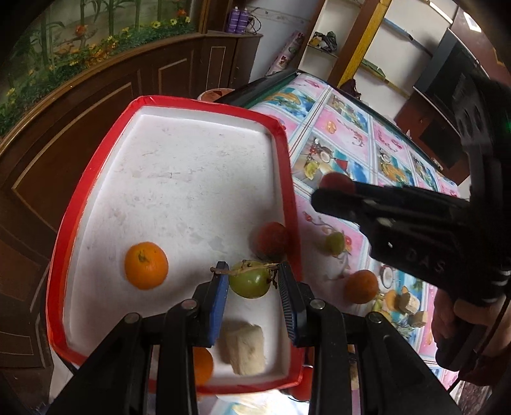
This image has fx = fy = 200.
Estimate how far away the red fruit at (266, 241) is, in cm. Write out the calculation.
Real size ≈ 2.9 cm
Edges: (253, 241), (288, 241)
Size in the image = 288 - 253 = 35 px
Depth = focal length × real size / size in the image = 200 × 2.9 / 35 = 16.6 cm
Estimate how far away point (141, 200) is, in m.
0.16
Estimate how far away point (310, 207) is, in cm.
22.1
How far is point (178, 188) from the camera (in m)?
0.18
